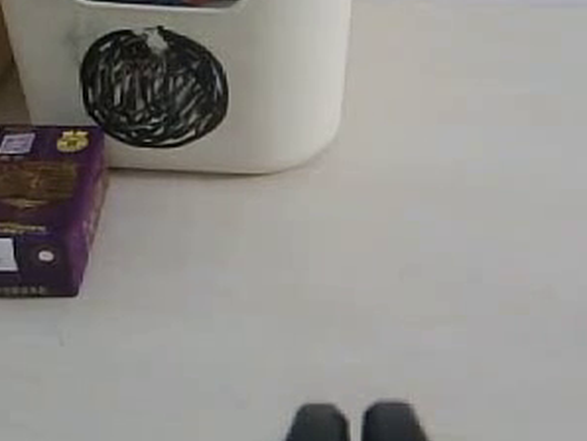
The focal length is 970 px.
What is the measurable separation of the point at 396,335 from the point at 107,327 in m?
0.115

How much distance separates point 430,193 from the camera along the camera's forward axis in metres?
0.466

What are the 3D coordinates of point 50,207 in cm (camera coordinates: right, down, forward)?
(-10.0, -0.5, 41.0)

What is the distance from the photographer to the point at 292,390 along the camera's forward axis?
1.190ft

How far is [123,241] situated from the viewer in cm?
43.9

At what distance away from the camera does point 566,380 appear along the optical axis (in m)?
0.364

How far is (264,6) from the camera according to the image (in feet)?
1.369

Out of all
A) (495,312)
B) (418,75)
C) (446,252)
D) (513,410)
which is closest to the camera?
(513,410)

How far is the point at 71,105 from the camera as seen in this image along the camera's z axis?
1.506 ft

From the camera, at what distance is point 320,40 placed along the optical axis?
17.45 inches

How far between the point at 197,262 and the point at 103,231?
50 mm

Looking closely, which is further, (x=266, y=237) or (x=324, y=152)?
(x=324, y=152)

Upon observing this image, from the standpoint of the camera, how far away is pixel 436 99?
0.541 meters

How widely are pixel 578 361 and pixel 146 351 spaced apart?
16.7cm

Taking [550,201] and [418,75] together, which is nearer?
[550,201]

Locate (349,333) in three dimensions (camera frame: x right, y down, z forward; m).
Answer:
(0.022, 0.045, 0.387)

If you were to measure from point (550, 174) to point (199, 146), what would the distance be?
0.572 feet

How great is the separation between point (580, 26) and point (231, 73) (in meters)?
0.286

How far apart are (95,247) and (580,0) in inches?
15.14

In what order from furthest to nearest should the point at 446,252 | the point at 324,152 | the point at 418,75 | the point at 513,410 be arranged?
the point at 418,75
the point at 324,152
the point at 446,252
the point at 513,410

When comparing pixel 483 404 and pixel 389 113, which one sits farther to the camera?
pixel 389 113

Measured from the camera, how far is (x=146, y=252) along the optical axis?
43.2 centimetres

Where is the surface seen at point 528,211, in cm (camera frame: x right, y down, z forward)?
(11.2, -0.4, 45.3)
